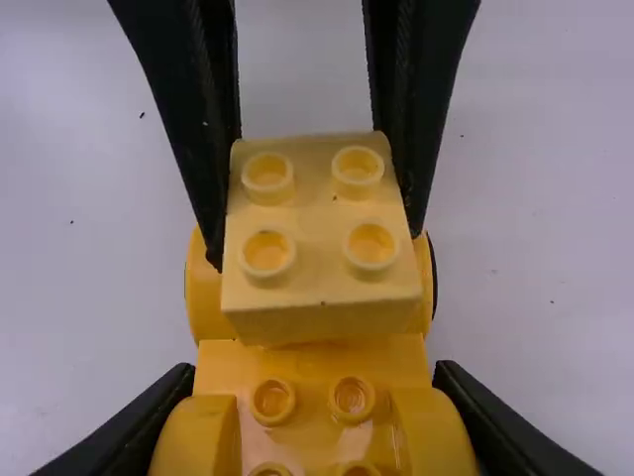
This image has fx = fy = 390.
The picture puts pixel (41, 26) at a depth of 21 centimeters.
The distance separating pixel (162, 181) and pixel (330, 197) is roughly 9 centimeters.
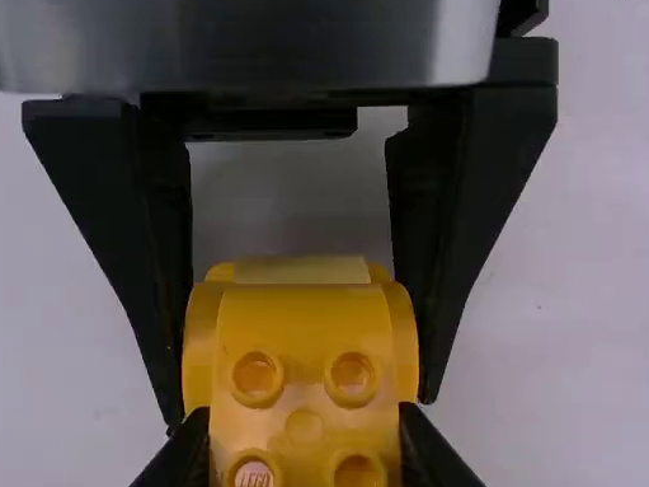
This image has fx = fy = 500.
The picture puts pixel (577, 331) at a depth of 15 centimeters.
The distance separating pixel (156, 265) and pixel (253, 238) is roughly 6 centimeters.
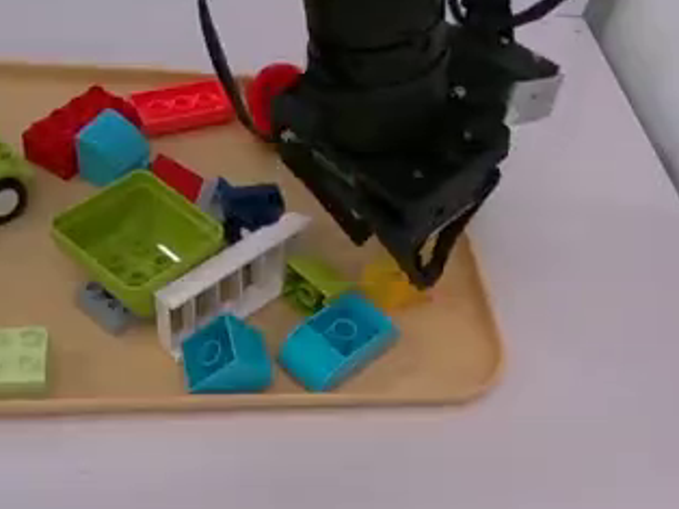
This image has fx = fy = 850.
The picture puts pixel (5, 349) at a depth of 40 centimeters.
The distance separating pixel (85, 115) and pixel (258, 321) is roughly 17 centimeters.
